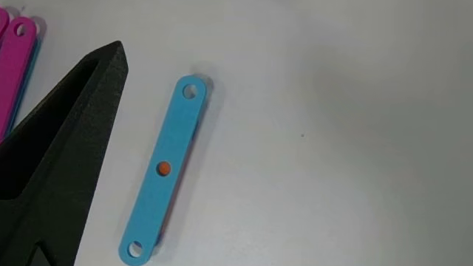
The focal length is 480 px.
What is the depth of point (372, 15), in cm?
31.1
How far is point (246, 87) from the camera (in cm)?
31.1
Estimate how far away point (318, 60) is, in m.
0.31
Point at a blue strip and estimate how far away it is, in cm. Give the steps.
Position in the image: (191, 94)
Edge pixels: (131, 265), (197, 77)
Apparent size = √((197 − 131)² + (265 − 77)²) = 199 px
Actual size ≈ 11.9 cm
Distance from the camera = focal length × actual size ÷ apparent size = 480 × 11.9 ÷ 199 = 28.7 cm
